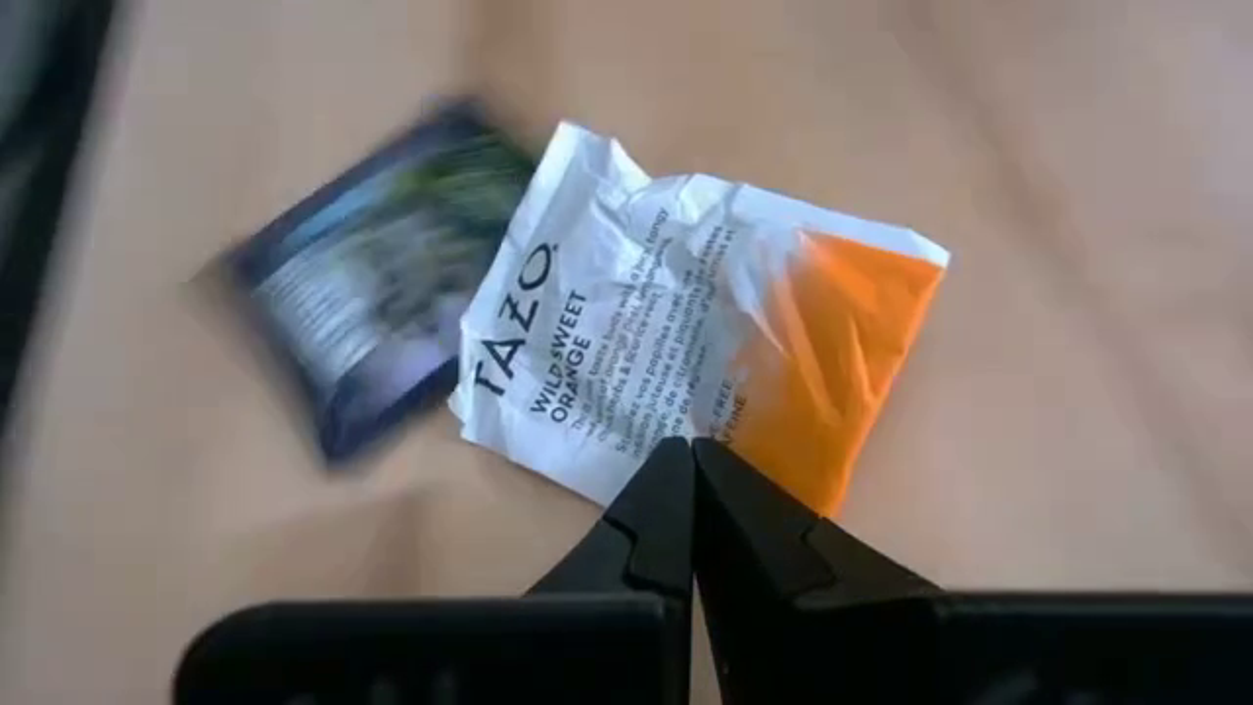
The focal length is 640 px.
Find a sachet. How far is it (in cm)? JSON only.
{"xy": [666, 312], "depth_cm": 11.8}
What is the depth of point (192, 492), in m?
0.124
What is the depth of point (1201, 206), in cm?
11.9
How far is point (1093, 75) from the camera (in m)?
0.135
